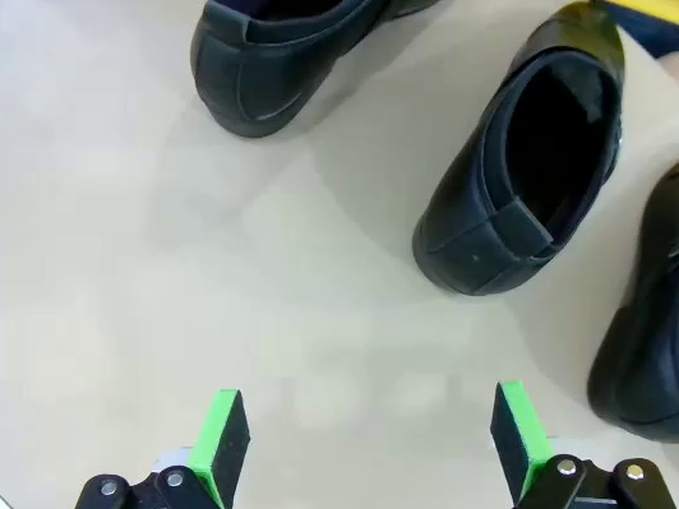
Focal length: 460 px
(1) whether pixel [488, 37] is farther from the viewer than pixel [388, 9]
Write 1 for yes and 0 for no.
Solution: 1
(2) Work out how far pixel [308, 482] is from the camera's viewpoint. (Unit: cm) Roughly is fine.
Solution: It's 24 cm away.
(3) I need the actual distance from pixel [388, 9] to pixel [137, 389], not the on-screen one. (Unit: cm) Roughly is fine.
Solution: My estimate is 26 cm.
